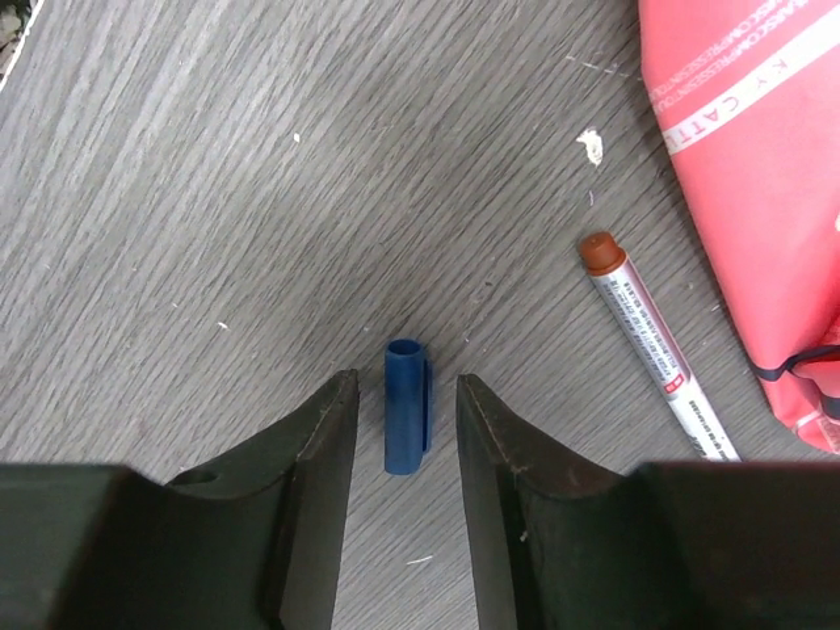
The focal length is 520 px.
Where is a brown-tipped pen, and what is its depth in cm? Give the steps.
Position in the image: (652, 352)
Edge pixels: (642, 361), (675, 341)
Size in pixels = sqrt((675 - 642)^2 + (361 - 341)^2) = 39 px
Actual size: about 1.1 cm
Depth = focal length * actual size / size in pixels = 520 * 1.1 / 39 = 14.7 cm
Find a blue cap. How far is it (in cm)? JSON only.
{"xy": [406, 423], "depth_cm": 14.9}
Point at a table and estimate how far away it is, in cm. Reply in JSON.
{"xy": [197, 169], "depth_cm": 12.5}
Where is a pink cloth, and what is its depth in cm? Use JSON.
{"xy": [756, 118], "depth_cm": 10.1}
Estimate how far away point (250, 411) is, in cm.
15.6
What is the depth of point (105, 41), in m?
0.112
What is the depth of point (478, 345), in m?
0.151
